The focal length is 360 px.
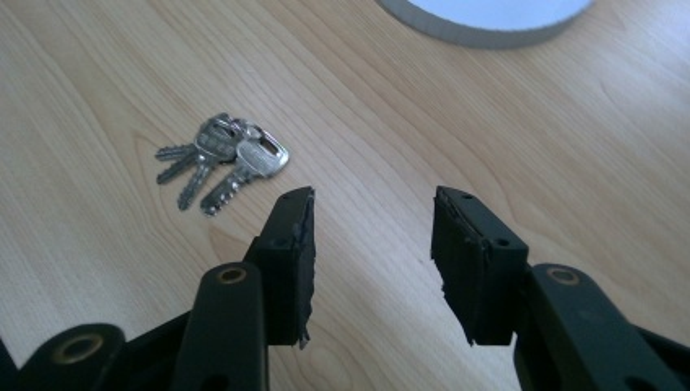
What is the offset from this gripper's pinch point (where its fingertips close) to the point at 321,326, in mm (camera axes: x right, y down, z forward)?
(-20, 55, 54)

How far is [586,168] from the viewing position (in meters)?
0.198

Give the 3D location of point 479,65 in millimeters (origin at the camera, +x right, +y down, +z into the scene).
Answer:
(84, -80, 219)

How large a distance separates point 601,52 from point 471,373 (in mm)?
214

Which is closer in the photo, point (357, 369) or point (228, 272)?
point (228, 272)

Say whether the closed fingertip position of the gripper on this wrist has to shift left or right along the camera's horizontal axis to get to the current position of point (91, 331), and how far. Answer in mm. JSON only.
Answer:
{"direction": "left", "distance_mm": 49}

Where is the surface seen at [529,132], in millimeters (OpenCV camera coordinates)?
(108, -36, 205)

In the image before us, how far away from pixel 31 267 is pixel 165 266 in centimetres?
6.4

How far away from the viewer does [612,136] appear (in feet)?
0.675

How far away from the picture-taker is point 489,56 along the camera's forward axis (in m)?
0.222

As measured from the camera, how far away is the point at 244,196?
0.187m

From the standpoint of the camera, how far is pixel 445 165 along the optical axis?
196 mm

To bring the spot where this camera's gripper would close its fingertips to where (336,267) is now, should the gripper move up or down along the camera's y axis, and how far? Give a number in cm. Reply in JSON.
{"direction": "down", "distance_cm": 3.0}

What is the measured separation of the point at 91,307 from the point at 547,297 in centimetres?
19.1

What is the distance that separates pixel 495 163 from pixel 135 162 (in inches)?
7.79

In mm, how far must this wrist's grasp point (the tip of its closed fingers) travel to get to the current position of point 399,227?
75

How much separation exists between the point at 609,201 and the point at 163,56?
0.271 metres

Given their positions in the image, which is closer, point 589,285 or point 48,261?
point 589,285

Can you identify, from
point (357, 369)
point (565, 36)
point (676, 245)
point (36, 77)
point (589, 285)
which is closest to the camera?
point (589, 285)

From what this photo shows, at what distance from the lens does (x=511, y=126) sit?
20.6 centimetres

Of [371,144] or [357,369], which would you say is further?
[371,144]

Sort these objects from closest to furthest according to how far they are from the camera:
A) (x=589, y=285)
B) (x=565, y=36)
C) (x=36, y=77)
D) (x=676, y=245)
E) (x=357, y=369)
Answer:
(x=589, y=285) → (x=357, y=369) → (x=676, y=245) → (x=36, y=77) → (x=565, y=36)

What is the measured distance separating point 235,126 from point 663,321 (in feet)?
0.782

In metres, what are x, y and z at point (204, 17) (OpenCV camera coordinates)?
(-0.090, -0.114, 0.226)

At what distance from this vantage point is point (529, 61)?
0.727 ft

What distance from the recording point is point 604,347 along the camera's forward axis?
0.165 feet

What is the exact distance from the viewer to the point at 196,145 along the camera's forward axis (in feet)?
0.629
